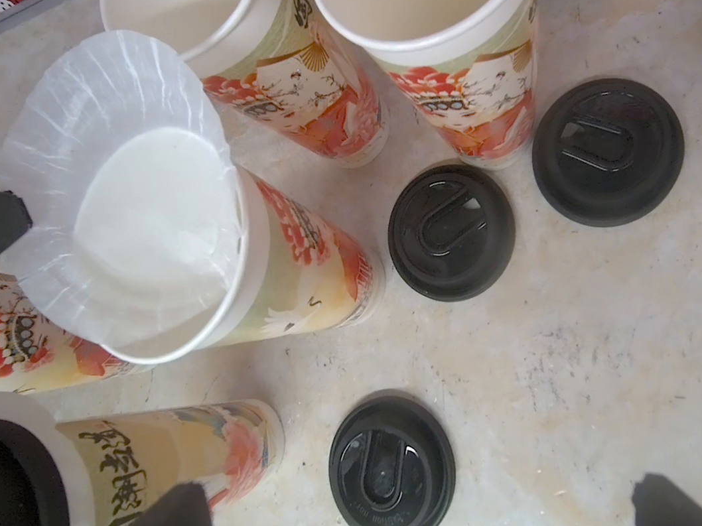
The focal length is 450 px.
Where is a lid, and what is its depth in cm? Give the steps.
Pixel: (607, 154)
Edges: (556, 101), (658, 203)
Size in the image = √((658 - 556)² + (203 - 101)²) = 144 px
True size ≈ 8.6 cm
Distance from the camera = focal length · true size / size in the image = 450 · 8.6 / 144 = 26.9 cm
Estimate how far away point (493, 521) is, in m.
0.286
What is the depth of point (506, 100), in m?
0.216
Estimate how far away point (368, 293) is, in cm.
29.6
